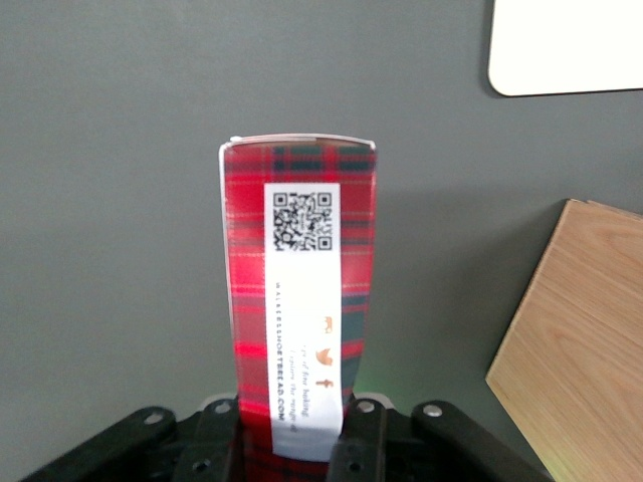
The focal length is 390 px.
**Tell me how far it is between the box at (299, 301) and the surface at (369, 52). [m] A rough figure will do. Number only.**
0.50

**Camera-wise, the surface at (623, 180) or the box at (299, 301), which is closer?**
box at (299, 301)

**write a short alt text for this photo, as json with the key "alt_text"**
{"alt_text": "a red plaid package with a white qr code label held between black gripper fingers above a grey surface"}

**How far back from the lens is the surface at (404, 429), in m? A rough figure will do. Number only.**
0.11

**Depth estimate for the surface at (161, 63), please. [m] A rough figure will do. Number only.**
0.50

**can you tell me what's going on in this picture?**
a black gripper is holding a red tartan package with a white qr code label over a grey surface, with a wooden piece and a white panel off to the right.

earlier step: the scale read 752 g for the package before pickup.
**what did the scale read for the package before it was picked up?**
the scale read 752 g.

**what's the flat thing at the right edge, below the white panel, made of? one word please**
wood

